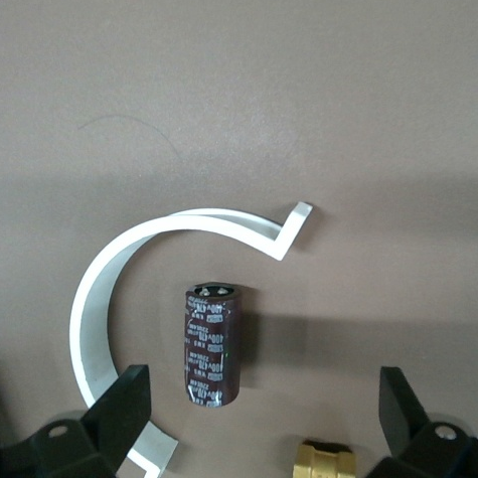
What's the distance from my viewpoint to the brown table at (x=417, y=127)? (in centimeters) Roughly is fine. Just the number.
19

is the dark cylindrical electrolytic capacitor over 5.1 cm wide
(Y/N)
N

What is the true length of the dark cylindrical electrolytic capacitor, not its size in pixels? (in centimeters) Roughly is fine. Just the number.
7

